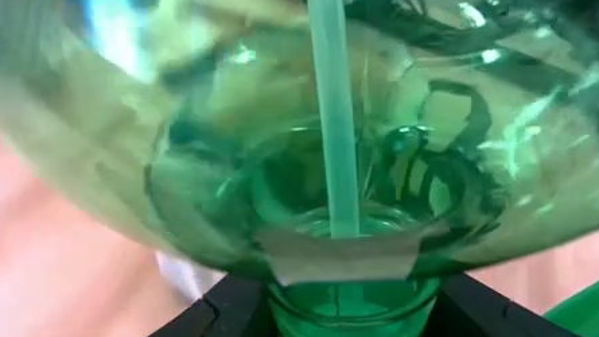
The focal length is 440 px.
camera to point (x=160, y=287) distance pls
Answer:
30.5 centimeters.
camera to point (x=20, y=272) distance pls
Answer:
29.1 centimeters.
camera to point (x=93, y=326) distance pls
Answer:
27.6 centimeters.
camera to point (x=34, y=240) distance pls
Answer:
31.1 centimeters.
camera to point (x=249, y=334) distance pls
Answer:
6.6 centimeters.
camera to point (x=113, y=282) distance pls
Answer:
30.0 centimeters.
